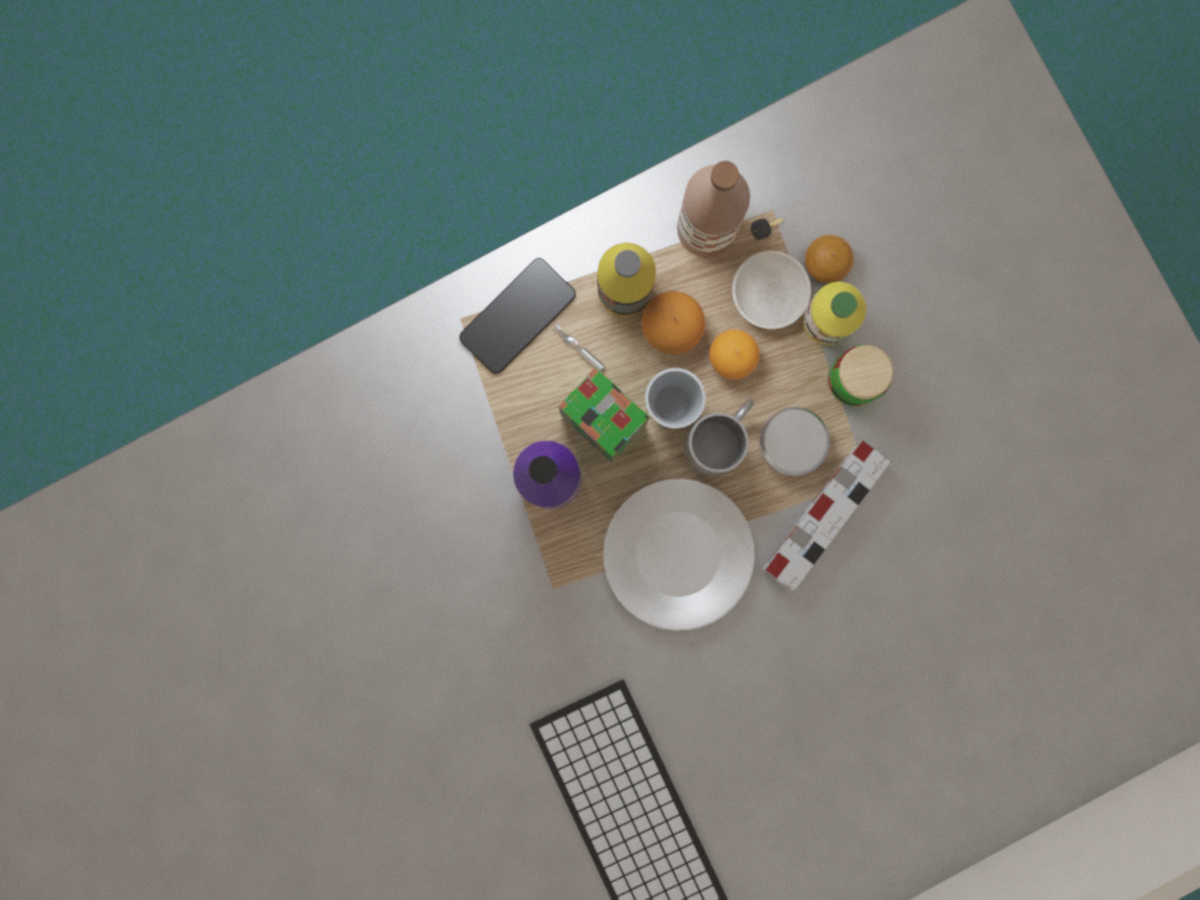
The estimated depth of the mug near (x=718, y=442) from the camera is 2.0 metres.
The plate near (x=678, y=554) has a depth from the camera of 2.0 metres.
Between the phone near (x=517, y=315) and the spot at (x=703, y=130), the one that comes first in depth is the phone near (x=517, y=315).
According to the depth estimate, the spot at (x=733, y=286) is 2.0 metres from the camera.
